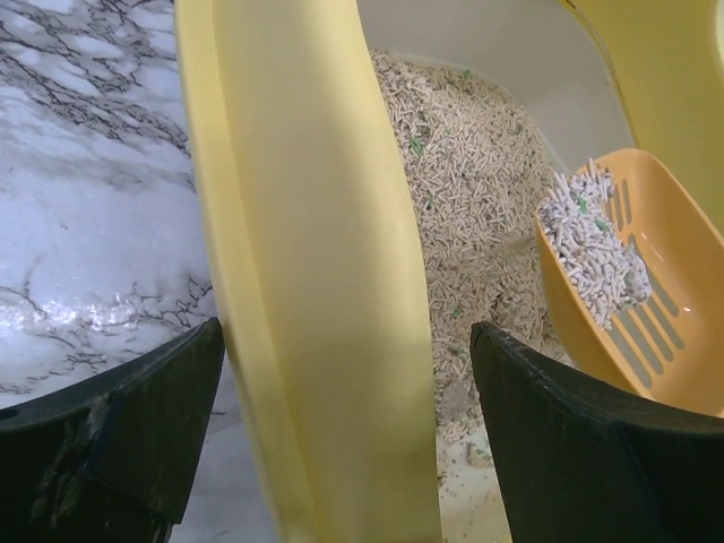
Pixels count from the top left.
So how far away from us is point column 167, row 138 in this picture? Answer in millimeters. 227 millimeters.
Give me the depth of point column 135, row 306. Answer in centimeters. 20.5 centimeters.
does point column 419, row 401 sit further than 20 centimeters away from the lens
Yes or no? No.
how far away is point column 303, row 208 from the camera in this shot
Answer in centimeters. 11.1 centimeters.
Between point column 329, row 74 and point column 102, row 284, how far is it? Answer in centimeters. 15.8 centimeters.
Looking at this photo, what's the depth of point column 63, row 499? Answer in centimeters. 7.1 centimeters.
